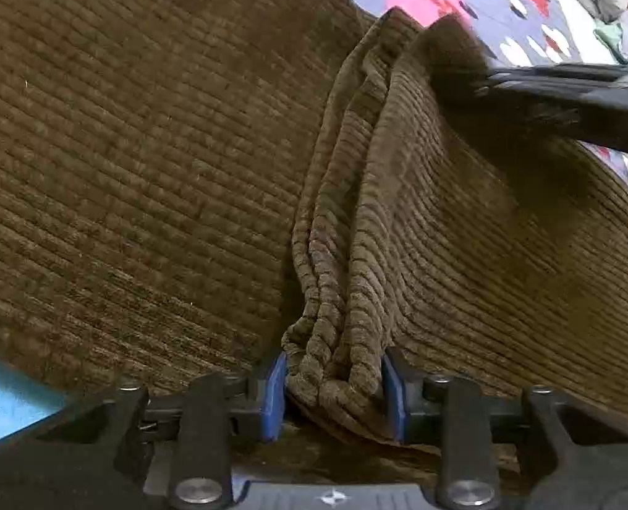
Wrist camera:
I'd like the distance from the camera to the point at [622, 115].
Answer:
5.5 inches
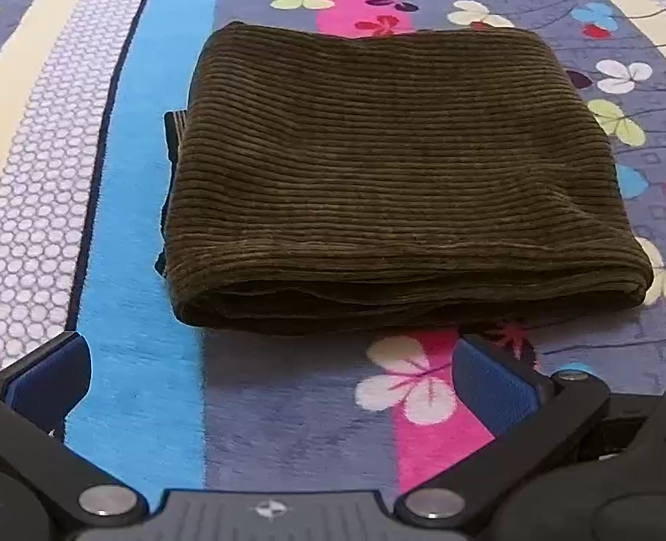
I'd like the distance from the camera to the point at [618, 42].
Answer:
21.8 inches
